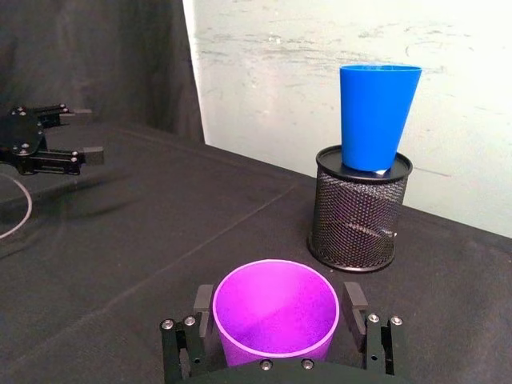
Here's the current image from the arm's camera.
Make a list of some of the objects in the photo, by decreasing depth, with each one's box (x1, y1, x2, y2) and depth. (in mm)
- black mesh pencil holder: [308, 146, 412, 272], 272 mm
- blue cup: [340, 65, 422, 171], 238 mm

